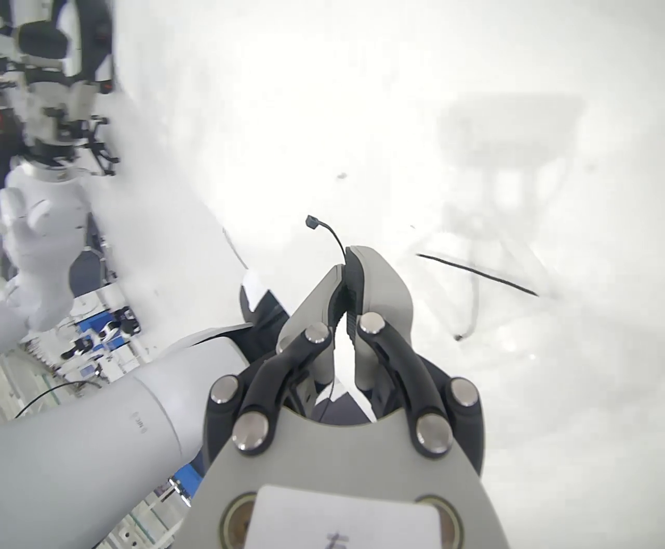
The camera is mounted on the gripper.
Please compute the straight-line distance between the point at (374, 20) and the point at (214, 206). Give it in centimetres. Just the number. 28.8
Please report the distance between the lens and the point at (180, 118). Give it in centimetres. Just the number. 32.9
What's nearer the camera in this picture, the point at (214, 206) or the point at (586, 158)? point at (586, 158)
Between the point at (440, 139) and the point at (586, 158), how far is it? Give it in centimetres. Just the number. 8.2
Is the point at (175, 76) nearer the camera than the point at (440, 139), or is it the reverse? point at (440, 139)
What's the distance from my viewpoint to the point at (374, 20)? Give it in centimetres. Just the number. 16.2
